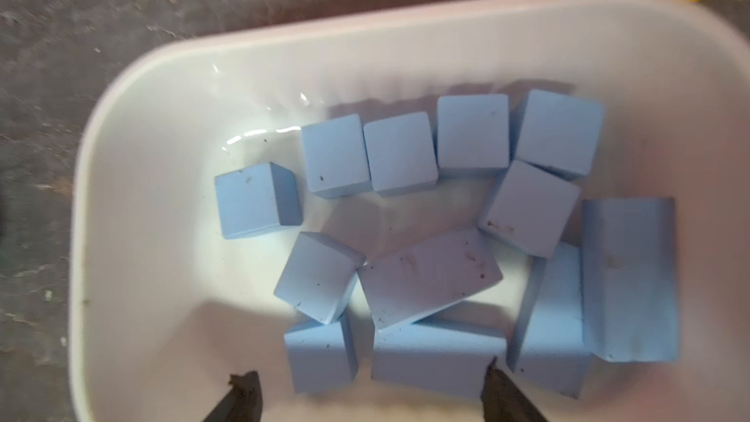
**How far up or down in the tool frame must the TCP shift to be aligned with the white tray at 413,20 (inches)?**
The up/down offset of the white tray at 413,20 from the tool axis, in the gripper's own frame, is 3.6 in up.

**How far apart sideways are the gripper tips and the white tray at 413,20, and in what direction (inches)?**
Seen from the wrist camera, the white tray at 413,20 is offset from the fingertips by 0.6 in right.

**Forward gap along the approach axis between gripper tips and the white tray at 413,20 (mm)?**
The fingertips would draw even with the white tray at 413,20 after a forward move of 67 mm.

